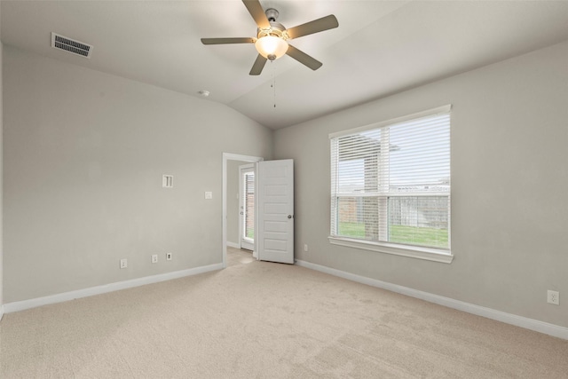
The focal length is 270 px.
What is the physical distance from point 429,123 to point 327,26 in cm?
211

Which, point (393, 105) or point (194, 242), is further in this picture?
point (194, 242)

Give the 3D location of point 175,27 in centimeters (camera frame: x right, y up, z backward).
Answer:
(-110, 164, -276)

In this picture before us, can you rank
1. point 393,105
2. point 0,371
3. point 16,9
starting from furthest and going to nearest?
point 393,105
point 16,9
point 0,371

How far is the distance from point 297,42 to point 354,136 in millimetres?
1865

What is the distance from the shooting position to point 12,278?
3090mm

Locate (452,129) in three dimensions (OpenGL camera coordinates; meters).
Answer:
(2.00, 0.72, -3.24)

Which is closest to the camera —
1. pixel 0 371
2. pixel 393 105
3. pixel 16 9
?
pixel 0 371

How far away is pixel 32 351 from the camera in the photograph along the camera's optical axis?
229cm

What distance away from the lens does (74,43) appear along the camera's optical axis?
3004 mm

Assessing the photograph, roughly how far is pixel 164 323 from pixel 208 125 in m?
3.20

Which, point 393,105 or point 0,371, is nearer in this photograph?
point 0,371

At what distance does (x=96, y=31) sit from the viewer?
2.82m

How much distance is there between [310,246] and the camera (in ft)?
16.4

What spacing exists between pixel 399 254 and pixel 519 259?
1.25 metres

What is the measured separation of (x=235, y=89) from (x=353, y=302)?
3.51 meters

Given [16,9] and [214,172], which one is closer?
[16,9]

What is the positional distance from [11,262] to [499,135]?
5.58m

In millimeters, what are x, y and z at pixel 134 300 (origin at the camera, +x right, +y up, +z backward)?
(-1873, -1390, -3410)

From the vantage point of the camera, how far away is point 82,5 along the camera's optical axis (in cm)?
245

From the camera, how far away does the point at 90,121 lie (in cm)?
361

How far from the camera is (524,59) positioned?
274cm

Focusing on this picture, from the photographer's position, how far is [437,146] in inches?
133
